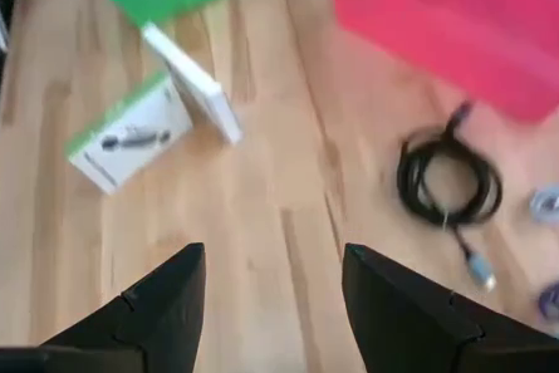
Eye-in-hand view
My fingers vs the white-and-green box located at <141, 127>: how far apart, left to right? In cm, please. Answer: 10.7 centimetres to the left
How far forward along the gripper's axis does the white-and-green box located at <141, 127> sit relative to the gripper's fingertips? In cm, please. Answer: 28.4 centimetres
